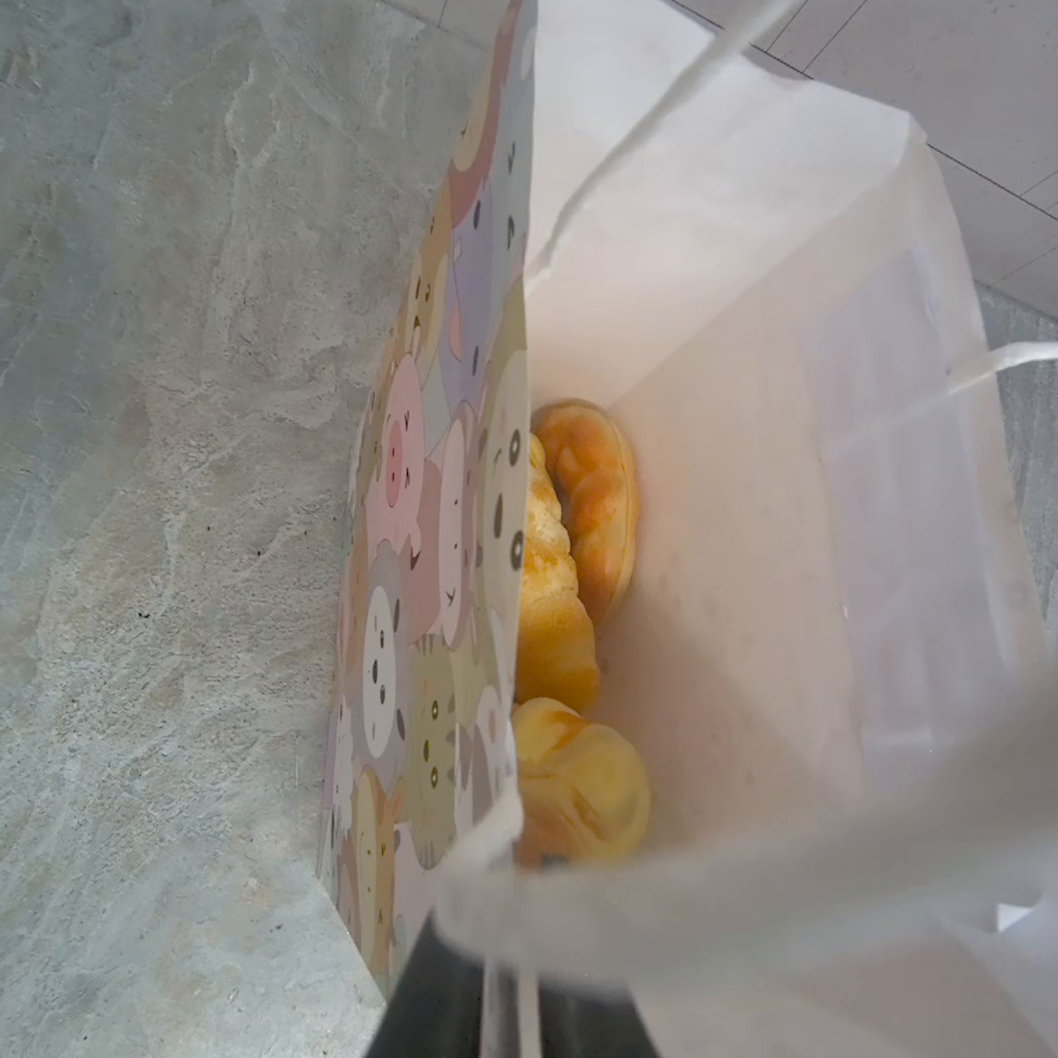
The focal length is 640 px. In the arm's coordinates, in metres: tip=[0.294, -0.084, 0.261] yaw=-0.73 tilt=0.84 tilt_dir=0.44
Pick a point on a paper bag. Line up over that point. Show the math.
Paper bag: at (768, 178)
Where the gripper would land: (411, 826)
Gap right in the image: about 0.087 m
Gap up in the image: about 0.162 m
Image right, in the arm's axes = (cos(yaw), sin(yaw)) = (cos(-0.73), sin(-0.73)) = (0.745, -0.667)
Image up, in the arm's axes = (-sin(yaw), cos(yaw)) = (0.667, 0.745)
Move = gap right * image right + gap up * image up = 0.087 * (0.745, -0.667) + 0.162 * (0.667, 0.745) = (0.173, 0.063) m
Goal = tip + move = (0.294, -0.084) + (0.173, 0.063) = (0.467, -0.021) m
Length of the move = sqrt(0.173^2 + 0.063^2) = 0.184 m
Lined up before moving (within 0.02 m)? 0.184 >= 0.02, so no
